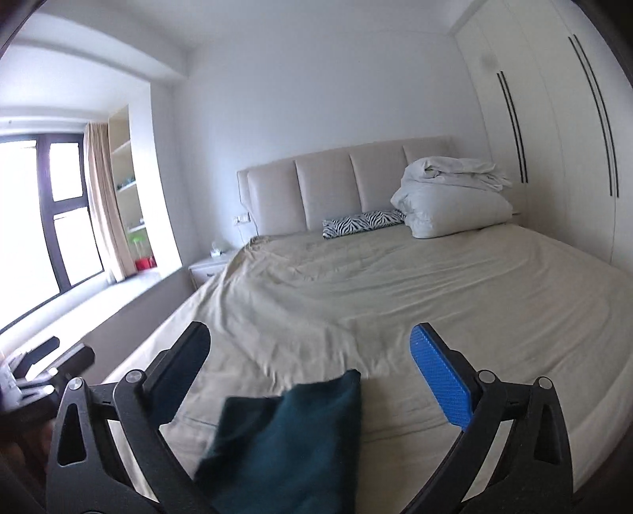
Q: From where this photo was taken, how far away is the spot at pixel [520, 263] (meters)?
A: 0.760 meters
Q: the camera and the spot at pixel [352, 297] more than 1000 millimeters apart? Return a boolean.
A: false
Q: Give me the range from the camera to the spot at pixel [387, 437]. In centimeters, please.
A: 31.8 centimeters
